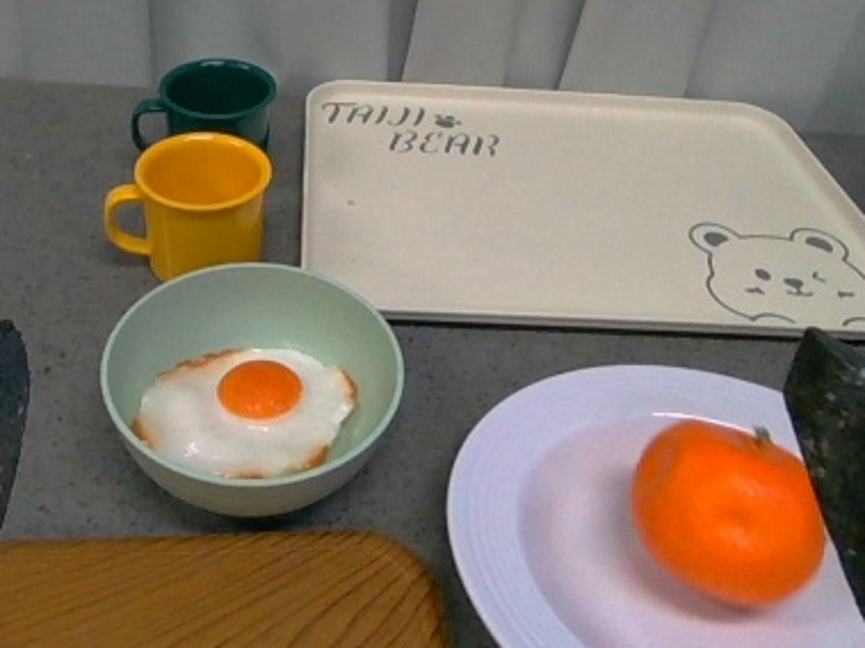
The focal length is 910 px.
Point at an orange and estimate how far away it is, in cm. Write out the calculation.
Position in the image: (724, 507)
Opposite edges: (715, 597), (741, 432)
Size in the image = √((741 - 715)² + (597 - 432)²) = 167 px
True size ≈ 6.6 cm
Distance from the camera = focal length · true size / size in the image = 910 · 6.6 / 167 = 36.0 cm
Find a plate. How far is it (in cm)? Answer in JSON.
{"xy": [615, 642], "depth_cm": 36.1}
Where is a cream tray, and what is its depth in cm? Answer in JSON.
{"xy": [457, 199], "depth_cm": 62.1}
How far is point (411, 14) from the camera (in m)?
0.71
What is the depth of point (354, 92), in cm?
72.4
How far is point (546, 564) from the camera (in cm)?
36.9
